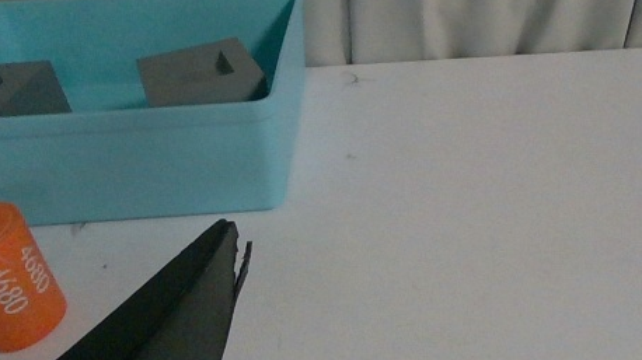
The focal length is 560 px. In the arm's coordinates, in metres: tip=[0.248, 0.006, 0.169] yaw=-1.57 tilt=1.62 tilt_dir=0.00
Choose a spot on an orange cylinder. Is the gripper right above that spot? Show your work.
Orange cylinder: at (0, 282)
Where the gripper would land: below the picture
Error right in the picture ≈ -0.234 m
Error up in the picture ≈ 0.144 m
Picture right, in the arm's axes = (cos(yaw), sin(yaw)) = (cos(-1.57), sin(-1.57)) = (0.001, -1.000)
Picture up, in the arm's axes = (-sin(yaw), cos(yaw)) = (1.000, 0.001)
Move = error right * picture right + error up * picture up = -0.234 * (0.001, -1.000) + 0.144 * (1.000, 0.001) = (0.144, 0.234) m
Goal = tip + move = (0.248, 0.006) + (0.144, 0.234) = (0.392, 0.240) m
Distance to move = sqrt(0.144^2 + 0.234^2) = 0.275 m
Lined up (within 0.02 m)? 0.275 >= 0.02, so no
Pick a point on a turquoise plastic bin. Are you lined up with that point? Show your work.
Turquoise plastic bin: at (13, 165)
Where the gripper would land: below the picture
Error right in the picture ≈ -0.284 m
Error up in the picture ≈ 0.242 m
Picture right, in the arm's axes = (cos(yaw), sin(yaw)) = (cos(-1.57), sin(-1.57)) = (0.001, -1.000)
Picture up, in the arm's axes = (-sin(yaw), cos(yaw)) = (1.000, 0.001)
Move = error right * picture right + error up * picture up = -0.284 * (0.001, -1.000) + 0.242 * (1.000, 0.001) = (0.242, 0.284) m
Goal = tip + move = (0.248, 0.006) + (0.242, 0.284) = (0.490, 0.290) m
Distance to move = sqrt(0.242^2 + 0.284^2) = 0.373 m
Lined up (within 0.02 m)? 0.373 >= 0.02, so no
